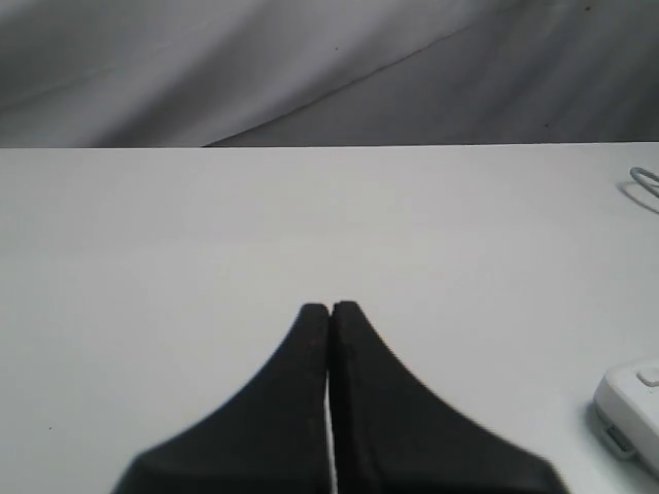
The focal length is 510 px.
The estimated depth of the power strip at (630, 403) from the camera is 12 in.
Weighing the surface at (380, 196) against the surface at (242, 32) for camera distance, the nearer is the surface at (380, 196).
The depth of the surface at (425, 195) is 23 in.
Looking through the camera, the surface at (254, 94) is about 35 in away.
Between the surface at (421, 378) and the surface at (639, 209), the one lying at greater depth is the surface at (639, 209).
